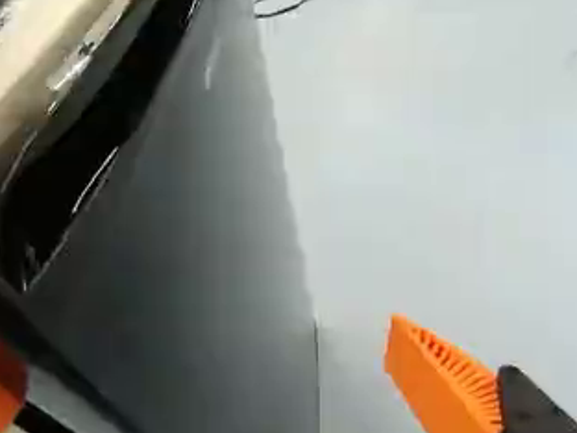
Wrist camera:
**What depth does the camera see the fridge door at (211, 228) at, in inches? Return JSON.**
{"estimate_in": 12.2}

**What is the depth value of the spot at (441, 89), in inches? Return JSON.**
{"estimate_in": 58.6}

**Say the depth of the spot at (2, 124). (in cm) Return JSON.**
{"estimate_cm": 16.4}

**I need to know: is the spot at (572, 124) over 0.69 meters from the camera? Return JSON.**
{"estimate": true}

